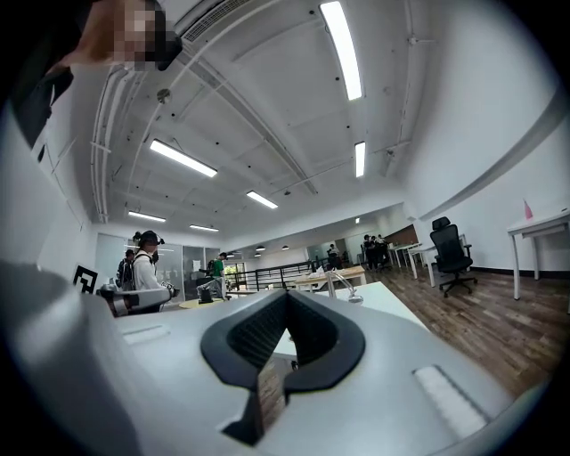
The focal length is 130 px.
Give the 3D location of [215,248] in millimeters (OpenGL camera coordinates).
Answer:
(-3410, -1071, -5710)

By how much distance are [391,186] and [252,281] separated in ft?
20.741

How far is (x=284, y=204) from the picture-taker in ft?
17.663

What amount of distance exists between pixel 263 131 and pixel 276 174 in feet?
5.342

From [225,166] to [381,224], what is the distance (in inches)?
239.92

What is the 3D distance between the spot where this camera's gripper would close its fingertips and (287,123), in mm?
2858

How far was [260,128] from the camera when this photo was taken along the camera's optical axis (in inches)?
83.87

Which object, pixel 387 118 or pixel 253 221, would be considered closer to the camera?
pixel 387 118

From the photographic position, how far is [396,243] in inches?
203.37

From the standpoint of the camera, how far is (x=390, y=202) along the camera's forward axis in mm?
3640

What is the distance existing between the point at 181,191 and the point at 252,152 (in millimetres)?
2762

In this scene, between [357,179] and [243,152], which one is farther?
[357,179]

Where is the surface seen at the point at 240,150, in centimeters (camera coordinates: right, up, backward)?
(-109.3, 170.1, -274.9)

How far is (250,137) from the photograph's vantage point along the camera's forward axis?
2447 mm

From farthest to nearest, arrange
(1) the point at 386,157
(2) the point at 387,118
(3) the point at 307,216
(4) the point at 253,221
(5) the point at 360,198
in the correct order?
1. (4) the point at 253,221
2. (3) the point at 307,216
3. (5) the point at 360,198
4. (1) the point at 386,157
5. (2) the point at 387,118

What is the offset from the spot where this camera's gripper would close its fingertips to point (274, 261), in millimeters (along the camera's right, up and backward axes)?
(-562, -1450, -5280)

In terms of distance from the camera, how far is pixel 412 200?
307.1cm

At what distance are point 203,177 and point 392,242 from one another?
7782mm

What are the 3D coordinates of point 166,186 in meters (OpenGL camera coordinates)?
(-3.737, 1.174, -3.158)

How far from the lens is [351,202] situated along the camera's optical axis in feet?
13.886

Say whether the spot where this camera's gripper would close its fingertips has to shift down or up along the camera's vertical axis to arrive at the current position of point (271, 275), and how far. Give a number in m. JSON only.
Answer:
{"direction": "down", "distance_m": 1.993}

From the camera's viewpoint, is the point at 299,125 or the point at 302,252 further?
the point at 302,252

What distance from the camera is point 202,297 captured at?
1471 mm

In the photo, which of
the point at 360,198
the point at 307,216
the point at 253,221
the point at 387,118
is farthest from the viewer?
the point at 253,221

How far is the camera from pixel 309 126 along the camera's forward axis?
2.279 m

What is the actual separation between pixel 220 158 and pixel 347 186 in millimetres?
4015

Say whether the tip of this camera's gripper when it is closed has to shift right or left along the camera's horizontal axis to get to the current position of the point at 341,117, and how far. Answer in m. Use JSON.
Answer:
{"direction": "right", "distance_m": 1.024}
